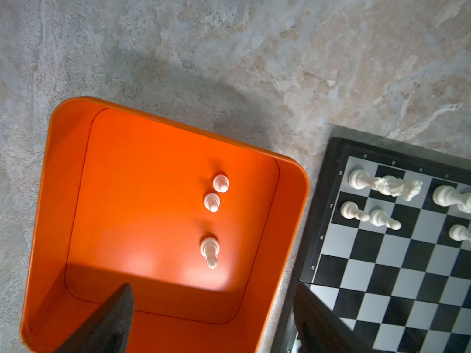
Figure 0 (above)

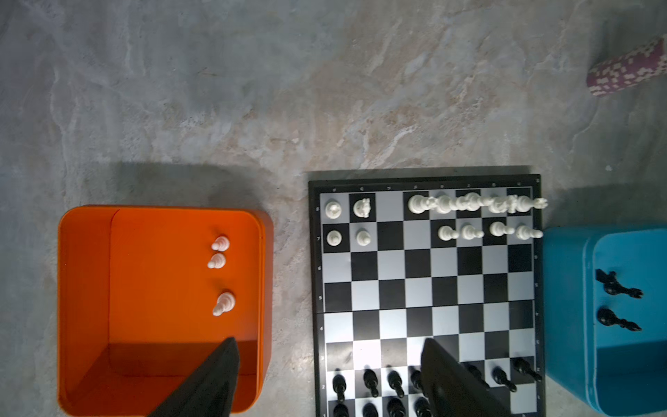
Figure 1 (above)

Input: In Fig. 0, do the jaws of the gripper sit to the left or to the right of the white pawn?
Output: left
